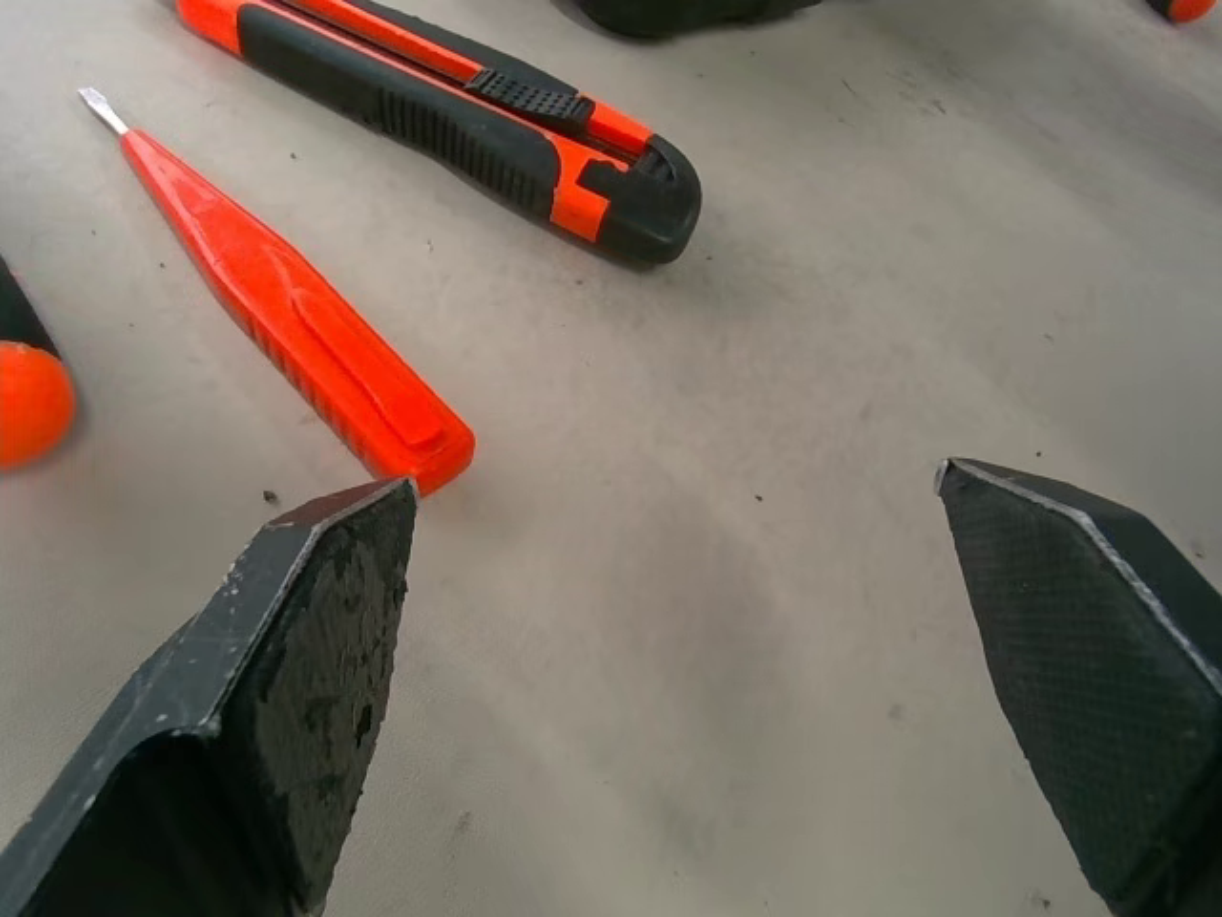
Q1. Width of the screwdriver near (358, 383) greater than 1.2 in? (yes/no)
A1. No

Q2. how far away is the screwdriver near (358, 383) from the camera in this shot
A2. 135 mm

